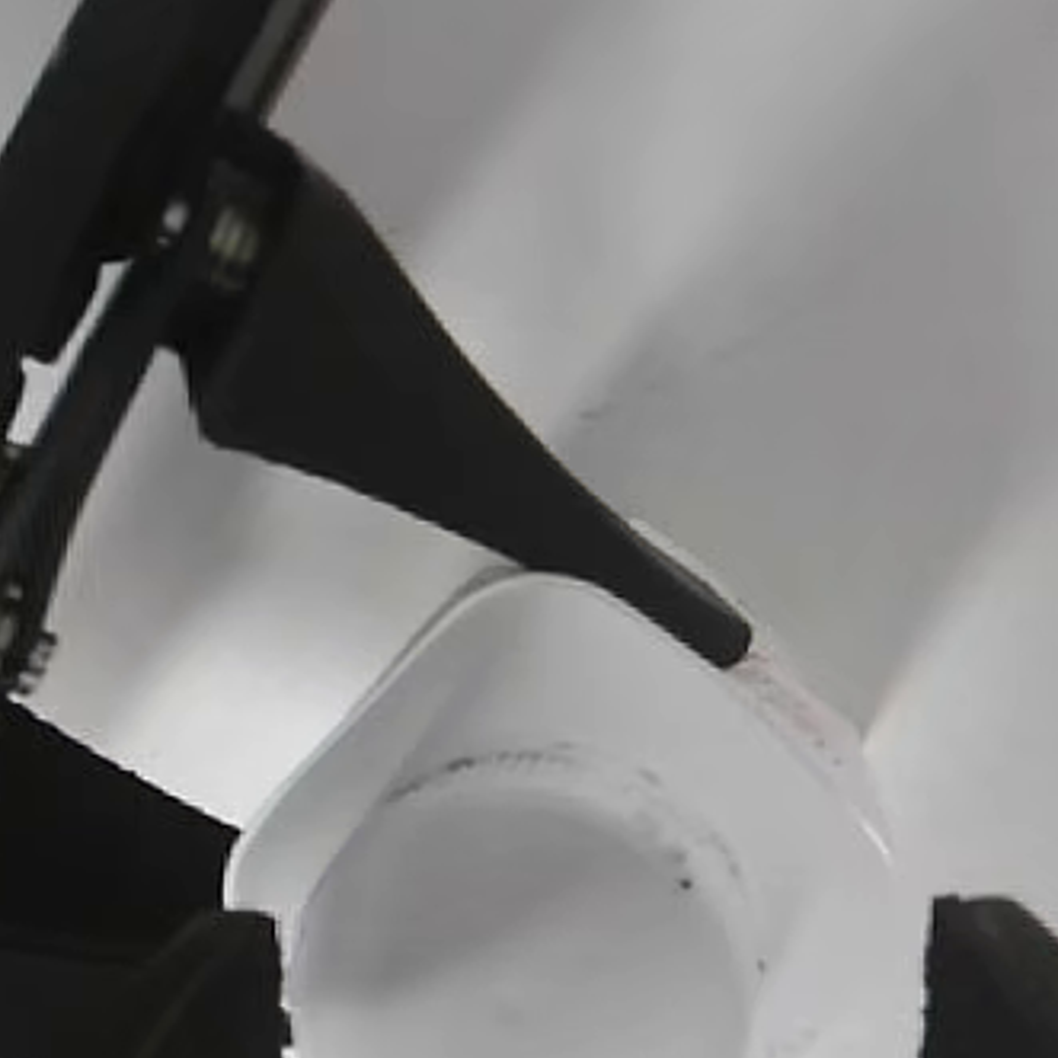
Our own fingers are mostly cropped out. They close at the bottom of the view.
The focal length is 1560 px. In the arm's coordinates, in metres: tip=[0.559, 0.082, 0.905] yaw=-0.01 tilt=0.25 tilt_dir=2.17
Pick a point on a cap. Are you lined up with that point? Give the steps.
Cap: at (516, 989)
Spot straight below the gripper: (619, 977)
Offset right in the image ~ -0.008 m
Offset up in the image ~ -0.002 m
Image right, in the arm's axes = (cos(yaw), sin(yaw)) = (cos(-0.01), sin(-0.01)) = (1.000, -0.010)
Image up, in the arm's axes = (-sin(yaw), cos(yaw)) = (0.010, 1.000)
Move = offset right * image right + offset up * image up = -0.008 * (1.000, -0.010) + (-0.002) * (0.010, 1.000) = (-0.008, -0.002) m
Target = tip + move = (0.559, 0.082) + (-0.008, -0.002) = (0.551, 0.080) m
Length of the move = sqrt((-0.008)**2 + (-0.002)**2) = 0.008 m
Lined up (within 0.02 m)? 0.008 < 0.02, so yes
